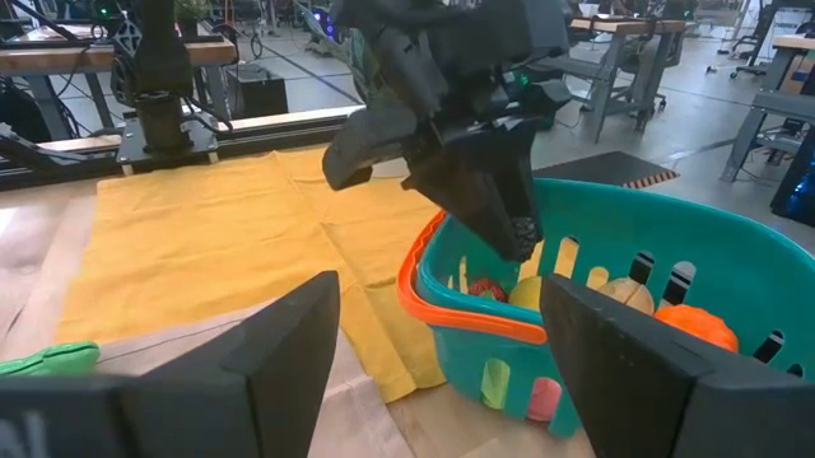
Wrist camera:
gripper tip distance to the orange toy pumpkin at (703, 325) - 0.254 metres
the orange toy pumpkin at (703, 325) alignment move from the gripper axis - right 0.188 metres, then down 0.102 metres
